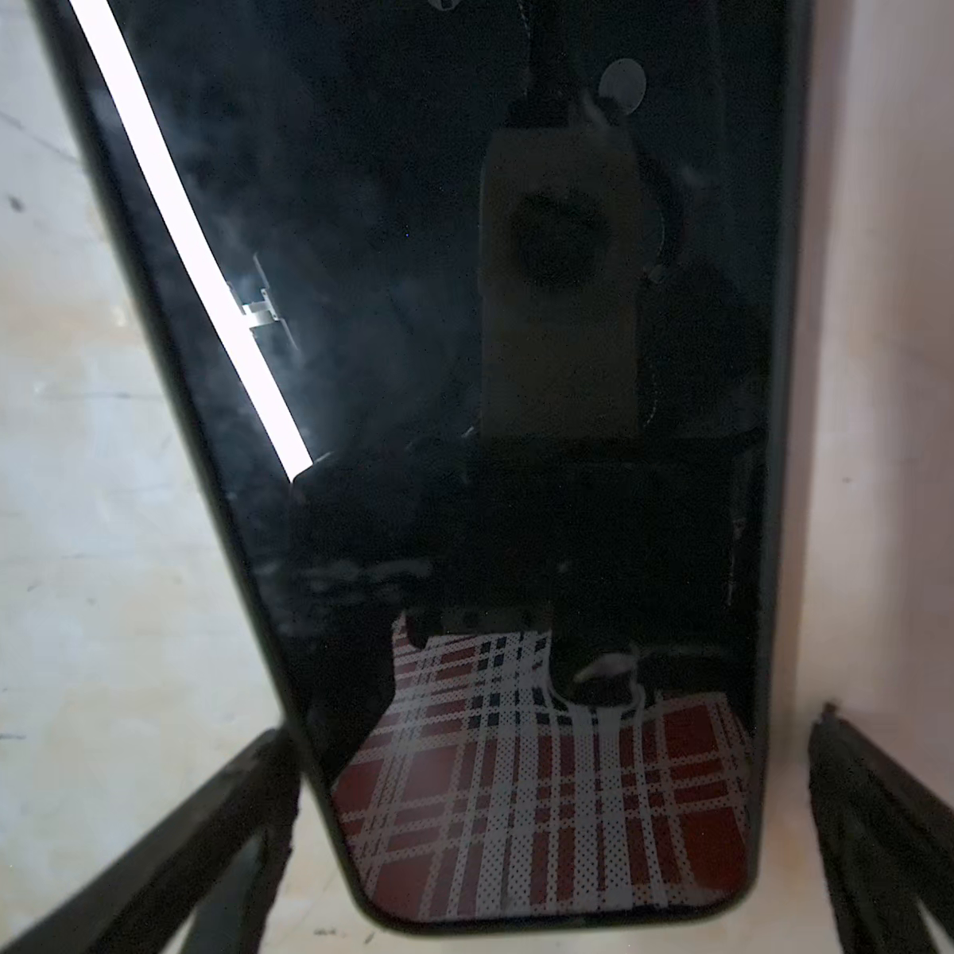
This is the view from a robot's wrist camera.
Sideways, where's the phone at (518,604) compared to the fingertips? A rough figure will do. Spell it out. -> Left by four millimetres
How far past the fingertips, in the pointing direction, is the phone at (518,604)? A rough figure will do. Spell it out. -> Five millimetres
